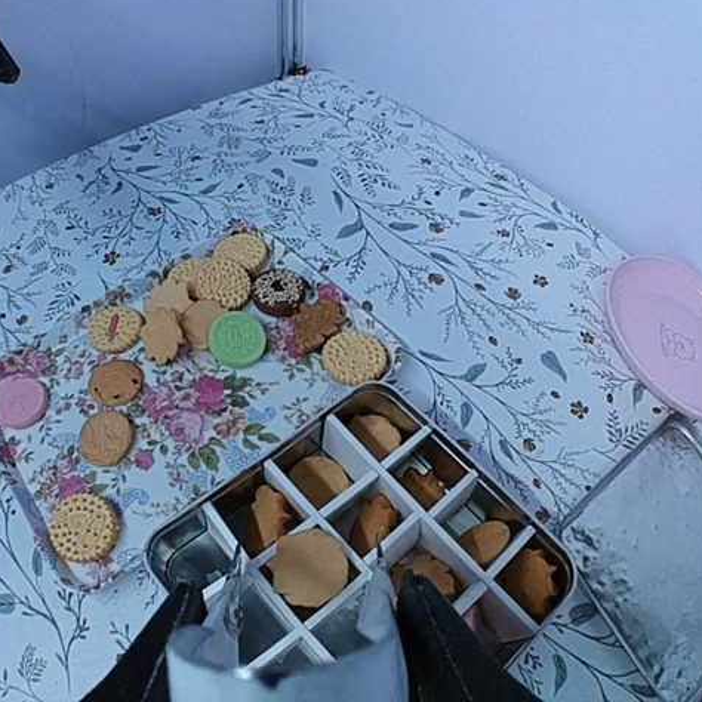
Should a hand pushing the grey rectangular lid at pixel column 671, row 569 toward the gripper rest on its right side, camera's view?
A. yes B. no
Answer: A
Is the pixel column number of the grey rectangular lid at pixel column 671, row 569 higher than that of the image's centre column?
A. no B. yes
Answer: B
